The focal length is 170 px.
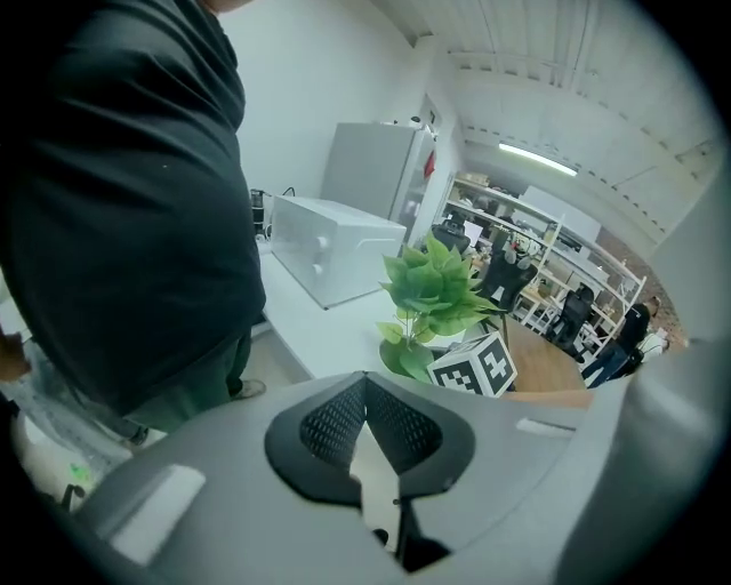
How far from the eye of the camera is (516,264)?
1305 mm

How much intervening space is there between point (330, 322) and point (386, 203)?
2.180ft

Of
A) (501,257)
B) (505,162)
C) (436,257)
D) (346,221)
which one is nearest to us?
(436,257)

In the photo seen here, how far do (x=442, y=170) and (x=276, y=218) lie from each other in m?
2.384

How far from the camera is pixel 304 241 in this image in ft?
1.487

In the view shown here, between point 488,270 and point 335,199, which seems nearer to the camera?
point 335,199

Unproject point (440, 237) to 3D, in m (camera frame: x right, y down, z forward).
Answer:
(0.867, -0.609, 1.857)

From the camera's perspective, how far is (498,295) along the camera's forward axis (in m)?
1.575

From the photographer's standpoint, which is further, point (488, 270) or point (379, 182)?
point (488, 270)

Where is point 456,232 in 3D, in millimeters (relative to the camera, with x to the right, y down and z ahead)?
(1020, -641, 1752)

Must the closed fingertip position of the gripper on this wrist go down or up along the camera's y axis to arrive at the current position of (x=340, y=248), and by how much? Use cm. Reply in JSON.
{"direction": "up", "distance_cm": 14.8}

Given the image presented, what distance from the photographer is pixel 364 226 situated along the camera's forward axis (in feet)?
1.315

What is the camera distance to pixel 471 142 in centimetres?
227.8

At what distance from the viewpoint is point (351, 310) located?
0.498m

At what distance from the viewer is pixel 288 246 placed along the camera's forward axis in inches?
21.02

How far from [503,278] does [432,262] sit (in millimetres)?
1843

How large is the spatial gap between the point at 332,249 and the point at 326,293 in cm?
11.9

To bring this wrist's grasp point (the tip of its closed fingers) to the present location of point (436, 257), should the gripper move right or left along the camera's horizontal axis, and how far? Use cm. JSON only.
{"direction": "right", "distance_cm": 8.6}

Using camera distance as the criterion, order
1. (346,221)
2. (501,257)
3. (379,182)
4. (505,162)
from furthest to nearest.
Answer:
(505,162)
(501,257)
(379,182)
(346,221)

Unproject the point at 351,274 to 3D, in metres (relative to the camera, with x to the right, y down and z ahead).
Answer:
(-0.038, -0.040, 0.465)

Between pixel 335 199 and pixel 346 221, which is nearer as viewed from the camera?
pixel 346 221

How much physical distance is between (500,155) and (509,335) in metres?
3.431

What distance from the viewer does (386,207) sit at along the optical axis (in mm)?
812

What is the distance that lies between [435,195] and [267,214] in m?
2.303

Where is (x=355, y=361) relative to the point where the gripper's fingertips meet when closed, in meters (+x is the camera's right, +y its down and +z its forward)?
(-0.028, 0.103, 0.246)

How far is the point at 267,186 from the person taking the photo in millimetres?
762

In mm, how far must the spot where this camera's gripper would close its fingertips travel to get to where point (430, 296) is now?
143
